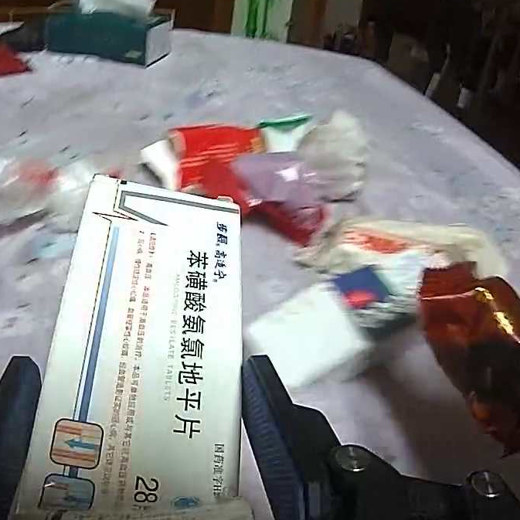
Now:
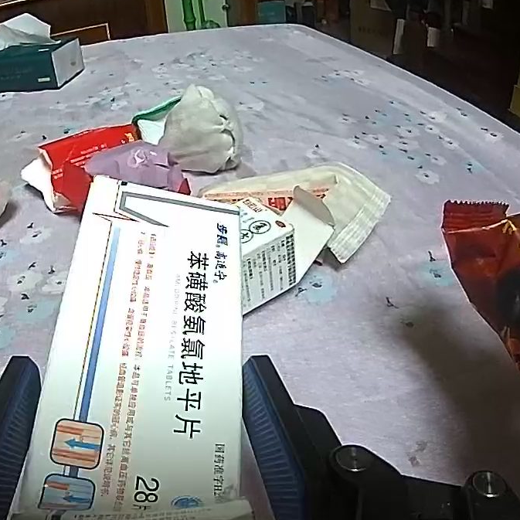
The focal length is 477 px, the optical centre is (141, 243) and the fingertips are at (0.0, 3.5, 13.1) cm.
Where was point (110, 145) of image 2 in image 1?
[243, 148]
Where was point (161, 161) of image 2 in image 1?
[312, 182]
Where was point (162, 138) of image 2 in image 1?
[296, 153]
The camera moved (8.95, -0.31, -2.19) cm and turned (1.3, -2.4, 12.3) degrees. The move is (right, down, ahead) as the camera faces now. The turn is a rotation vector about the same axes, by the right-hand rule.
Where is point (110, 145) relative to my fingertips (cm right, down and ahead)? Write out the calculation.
Same point in image 1: (243, 148)
Lens distortion: small
Corrected for the turn = (243, 148) rotated by (-1.3, 2.4, -12.3) degrees = (242, 137)
Disparity in x = 242 - 110 = 132 px
Pixels from centre = 242 - 141 = 101 px
Depth = (focal length * move right - pixels from centre * move ahead) / disparity = (477 * 8.95 - 101 * (-2.19)) / 132 = (4269.15 - (-221.19)) / 132 = 4490.34 / 132 = 34.0 cm
Right of the camera = (x - centre x) * depth / focal length = (110 - 141) * 34.0 / 477 = -2.2 cm
Down from the camera = (y - centre y) * depth / focal length = (145 - 243) * 34.0 / 477 = -7.0 cm
Offset = (right, down, depth) - fingertips = (-2.2, -7.0, 34.0) - (0.0, 3.5, 13.1) = (-2.2, -10.5, 20.9) cm
Between the fingers? no
